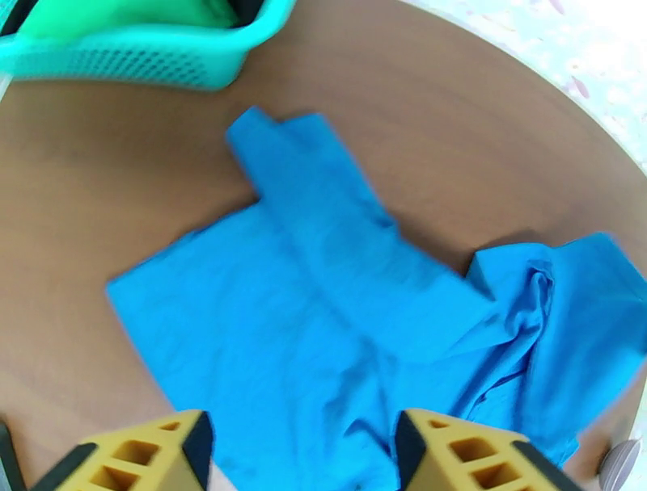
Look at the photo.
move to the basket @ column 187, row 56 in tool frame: Left 75 mm, up 113 mm and forward 148 mm
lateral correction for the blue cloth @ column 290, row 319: Left
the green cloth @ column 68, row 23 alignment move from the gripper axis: Left 139 mm and up 149 mm
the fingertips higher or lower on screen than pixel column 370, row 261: Lower
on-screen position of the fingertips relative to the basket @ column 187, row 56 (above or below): Below
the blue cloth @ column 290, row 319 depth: 239 mm
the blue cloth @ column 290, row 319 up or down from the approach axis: Down
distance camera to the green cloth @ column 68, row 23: 115 mm
